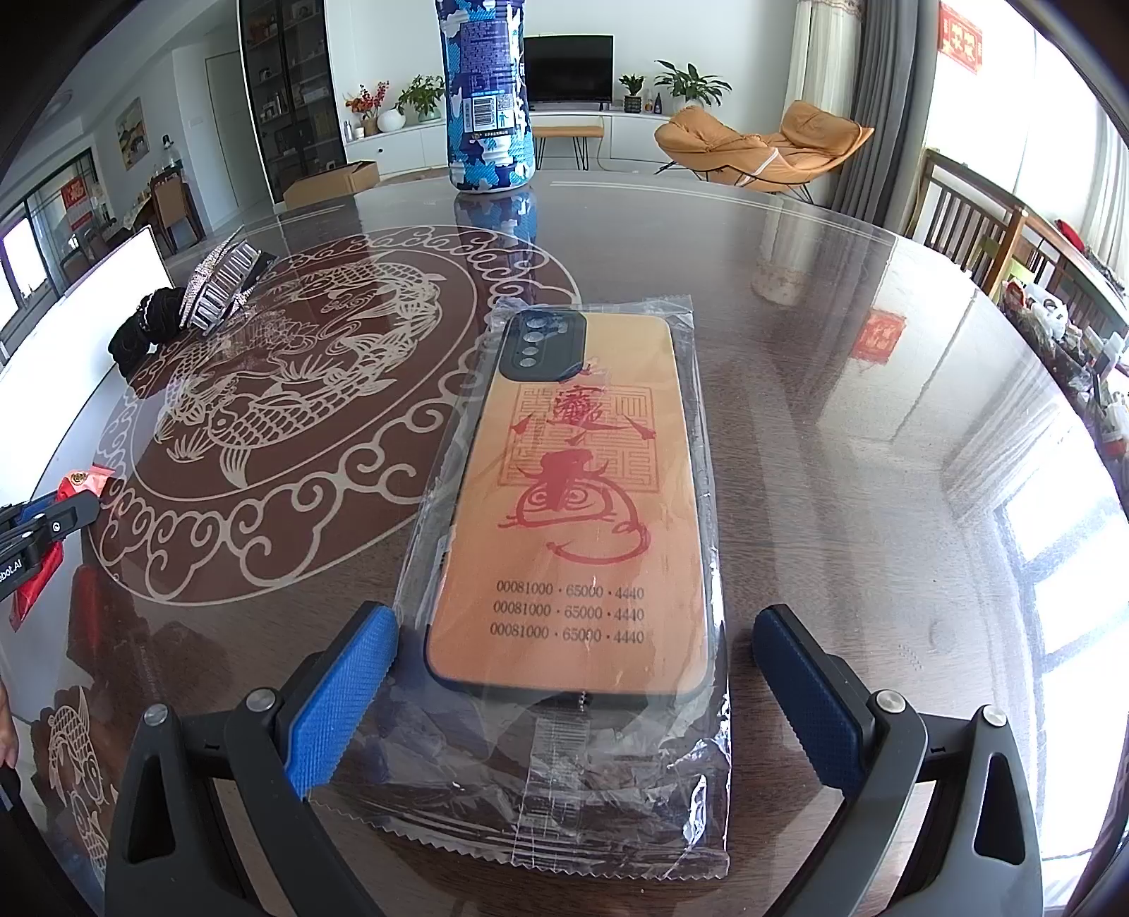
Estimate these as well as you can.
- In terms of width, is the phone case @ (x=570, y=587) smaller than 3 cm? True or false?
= false
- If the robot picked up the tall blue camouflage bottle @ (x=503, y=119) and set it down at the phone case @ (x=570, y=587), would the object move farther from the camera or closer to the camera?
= closer
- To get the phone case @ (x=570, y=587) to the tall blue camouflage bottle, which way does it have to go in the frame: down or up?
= up
